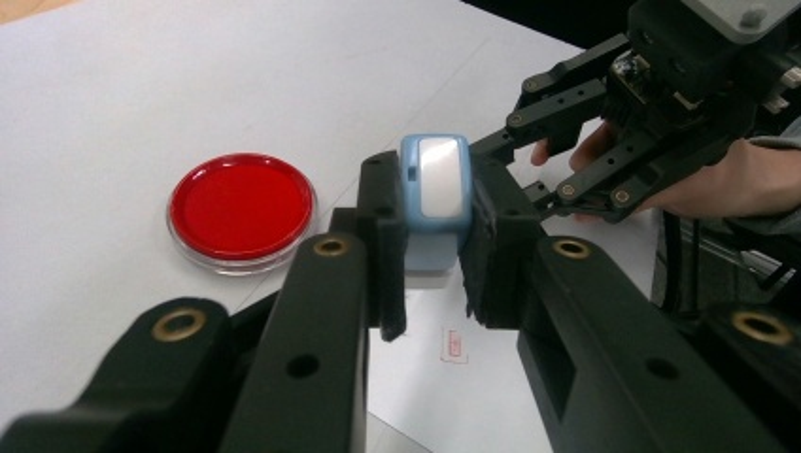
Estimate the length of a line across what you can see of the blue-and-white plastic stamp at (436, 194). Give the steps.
Real size ≈ 3.5 cm
Edges: (436, 134), (436, 270)
Apparent size = 270 - 134 = 136 px
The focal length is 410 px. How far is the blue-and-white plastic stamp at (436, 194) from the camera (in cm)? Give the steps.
Depth = focal length * real size / apparent size = 410 * 3.5 / 136 = 10.6 cm
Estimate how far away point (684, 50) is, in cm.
15.9
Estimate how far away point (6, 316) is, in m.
0.18
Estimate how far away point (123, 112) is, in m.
0.27
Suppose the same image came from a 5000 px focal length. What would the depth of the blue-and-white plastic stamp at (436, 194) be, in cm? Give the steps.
Depth = focal length * real size / apparent size = 5000 * 3.5 / 136 = 128.7 cm
